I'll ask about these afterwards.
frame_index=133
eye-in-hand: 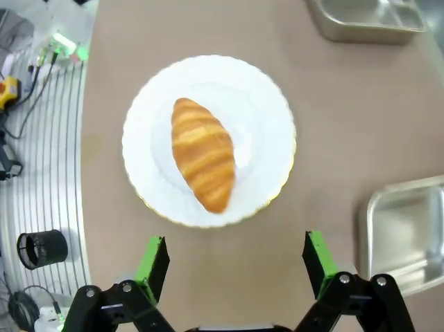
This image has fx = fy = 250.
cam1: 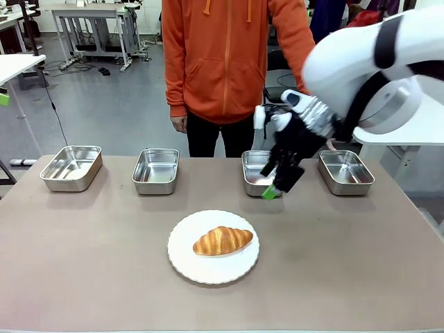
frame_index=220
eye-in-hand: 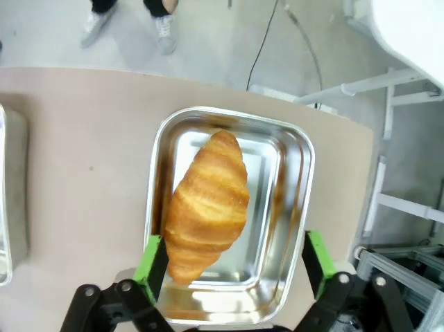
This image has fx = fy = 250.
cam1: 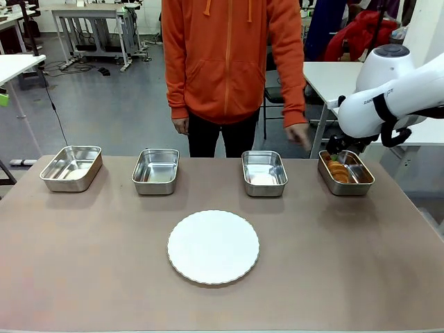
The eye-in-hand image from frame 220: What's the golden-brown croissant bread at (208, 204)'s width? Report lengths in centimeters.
approx. 6.4 cm
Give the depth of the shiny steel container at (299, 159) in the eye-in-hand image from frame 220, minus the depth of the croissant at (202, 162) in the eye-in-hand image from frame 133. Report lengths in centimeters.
-6.0 cm
